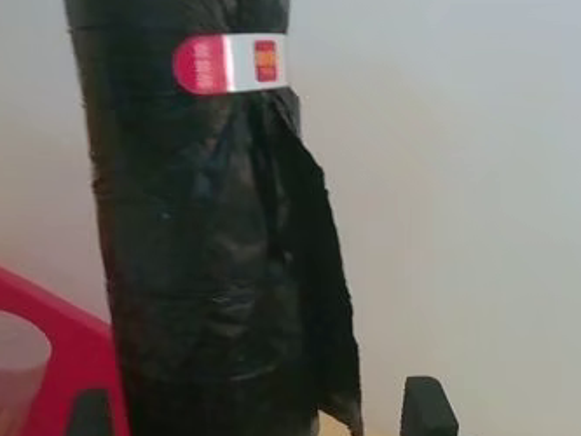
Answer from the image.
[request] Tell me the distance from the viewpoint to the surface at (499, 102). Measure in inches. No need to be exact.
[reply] 15 inches
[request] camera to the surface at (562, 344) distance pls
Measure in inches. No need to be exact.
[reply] 15 inches
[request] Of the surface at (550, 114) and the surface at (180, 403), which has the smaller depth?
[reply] the surface at (180, 403)
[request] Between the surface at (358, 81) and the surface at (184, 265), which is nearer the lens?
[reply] the surface at (184, 265)
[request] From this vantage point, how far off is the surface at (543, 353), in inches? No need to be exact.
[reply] 15 inches
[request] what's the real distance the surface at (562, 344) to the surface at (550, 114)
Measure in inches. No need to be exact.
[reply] 5 inches
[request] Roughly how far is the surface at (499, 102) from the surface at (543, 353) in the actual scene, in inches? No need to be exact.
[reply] 6 inches
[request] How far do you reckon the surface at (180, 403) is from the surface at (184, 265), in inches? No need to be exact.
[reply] 1 inch
